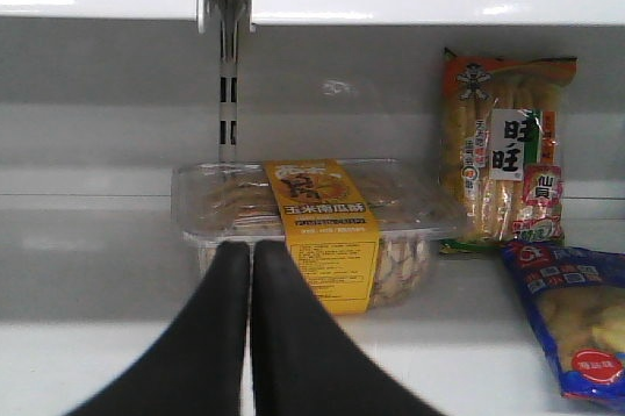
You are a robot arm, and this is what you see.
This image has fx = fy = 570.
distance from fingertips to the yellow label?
About 0.328 m
